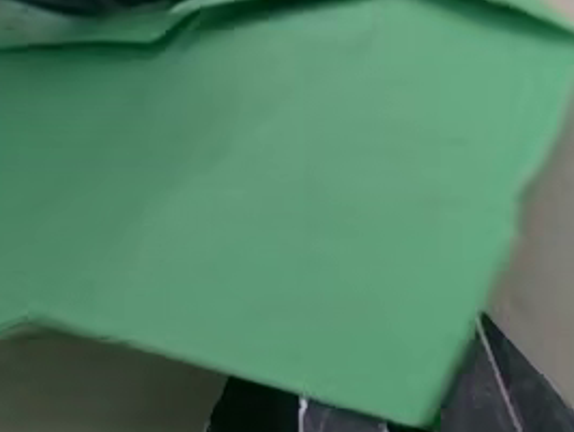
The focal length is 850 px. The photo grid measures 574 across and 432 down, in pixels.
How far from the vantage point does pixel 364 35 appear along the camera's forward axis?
124mm

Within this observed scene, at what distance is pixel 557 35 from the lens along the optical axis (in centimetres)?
11.9

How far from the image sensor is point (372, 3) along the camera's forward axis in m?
0.129

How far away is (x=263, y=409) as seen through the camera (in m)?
0.071

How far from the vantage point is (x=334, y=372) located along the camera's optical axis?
72 millimetres

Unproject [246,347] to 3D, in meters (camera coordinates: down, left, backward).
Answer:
(0.011, 0.004, -0.075)

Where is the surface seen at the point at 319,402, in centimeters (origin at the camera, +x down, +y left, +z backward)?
(1.5, -0.3, -7.1)

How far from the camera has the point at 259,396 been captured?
72 mm

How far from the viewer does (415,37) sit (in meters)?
0.120

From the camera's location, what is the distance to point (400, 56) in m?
0.118

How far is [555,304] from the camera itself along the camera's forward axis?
102 mm

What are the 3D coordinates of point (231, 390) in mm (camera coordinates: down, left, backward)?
(15, 5, -73)
